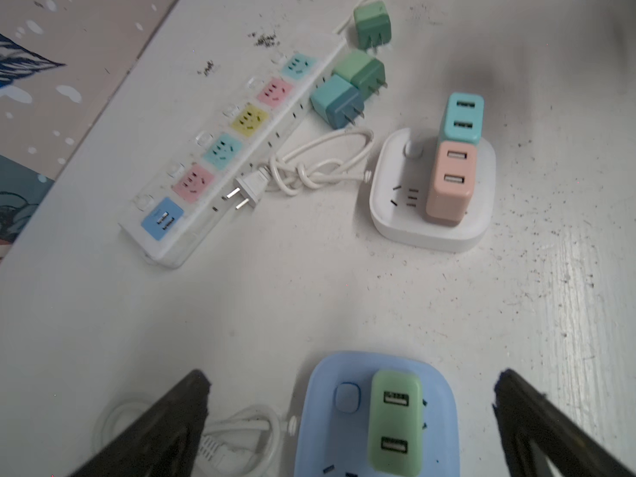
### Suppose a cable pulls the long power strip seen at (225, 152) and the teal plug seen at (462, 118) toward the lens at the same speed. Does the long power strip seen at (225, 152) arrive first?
no

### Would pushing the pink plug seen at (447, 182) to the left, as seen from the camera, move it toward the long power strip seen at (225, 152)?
yes

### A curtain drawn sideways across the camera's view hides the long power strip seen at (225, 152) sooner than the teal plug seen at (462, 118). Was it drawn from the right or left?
left

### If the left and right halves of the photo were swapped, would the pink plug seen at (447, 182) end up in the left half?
yes

